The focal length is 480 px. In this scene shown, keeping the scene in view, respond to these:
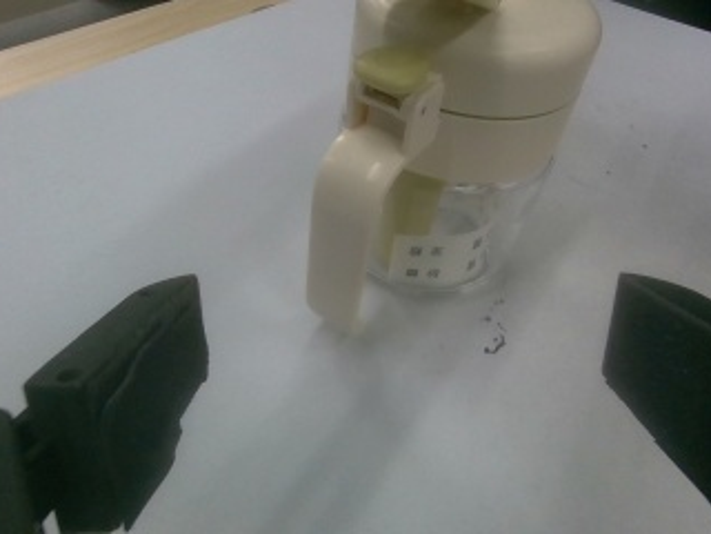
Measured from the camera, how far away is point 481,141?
14.6 cm

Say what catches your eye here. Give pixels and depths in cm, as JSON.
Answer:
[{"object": "cream handle", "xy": [345, 239], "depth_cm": 14.8}]

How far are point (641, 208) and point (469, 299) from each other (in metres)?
0.130

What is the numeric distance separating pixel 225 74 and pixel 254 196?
0.410 feet

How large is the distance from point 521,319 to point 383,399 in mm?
74

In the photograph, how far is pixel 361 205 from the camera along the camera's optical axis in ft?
0.458

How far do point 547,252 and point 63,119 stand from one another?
0.281m

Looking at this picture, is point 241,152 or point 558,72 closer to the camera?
point 558,72

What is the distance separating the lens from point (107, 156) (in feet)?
0.860

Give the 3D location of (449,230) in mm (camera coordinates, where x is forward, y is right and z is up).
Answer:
(183, 36, 14)

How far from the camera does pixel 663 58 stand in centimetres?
39.9

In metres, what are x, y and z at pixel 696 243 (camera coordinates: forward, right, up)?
(0.254, 0.182, 0.012)

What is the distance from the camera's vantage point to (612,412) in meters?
0.187

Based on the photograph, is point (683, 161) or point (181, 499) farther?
point (683, 161)

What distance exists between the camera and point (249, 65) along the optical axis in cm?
33.5

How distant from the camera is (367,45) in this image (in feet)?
0.483

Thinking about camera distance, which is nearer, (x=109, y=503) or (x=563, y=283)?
(x=109, y=503)

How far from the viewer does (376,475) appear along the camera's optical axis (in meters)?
0.166
